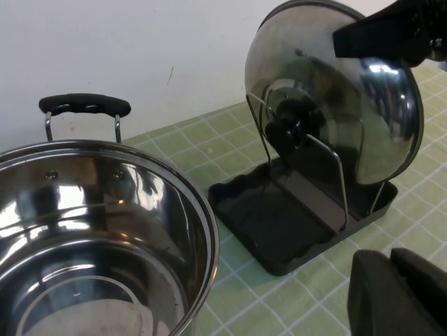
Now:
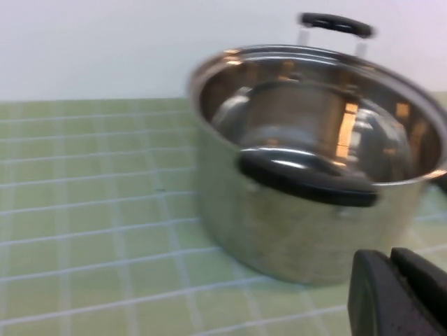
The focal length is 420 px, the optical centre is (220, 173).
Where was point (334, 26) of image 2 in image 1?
[81, 107]
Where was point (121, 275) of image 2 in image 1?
out of view
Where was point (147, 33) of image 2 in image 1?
out of view
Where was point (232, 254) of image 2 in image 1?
out of view
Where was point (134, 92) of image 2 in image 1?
out of view
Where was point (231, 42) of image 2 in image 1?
out of view
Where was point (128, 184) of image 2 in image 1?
out of view
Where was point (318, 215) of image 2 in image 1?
out of view
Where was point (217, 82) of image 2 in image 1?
out of view
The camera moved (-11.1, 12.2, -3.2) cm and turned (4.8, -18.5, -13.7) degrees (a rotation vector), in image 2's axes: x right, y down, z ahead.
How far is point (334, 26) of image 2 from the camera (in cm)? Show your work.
In image 1: (81, 107)
Lens distortion: small
Corrected for the turn = (81, 107) rotated by (-4.8, 18.5, 13.7) degrees = (235, 131)
Shift in y = 131 - 26 = 105 px
Pixels from centre = 131 - 173 = -42 px
Depth = (focal length × move down - pixels from centre × move ahead) / shift = (420 × 12.2 - (-42) × (-3.2)) / 105 = (5124 - 134.4) / 105 = 4989.6 / 105 = 47.5 cm
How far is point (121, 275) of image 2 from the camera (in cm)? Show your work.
In image 1: out of view, so can't triangulate
Depth by eye ≈ 36.6 cm
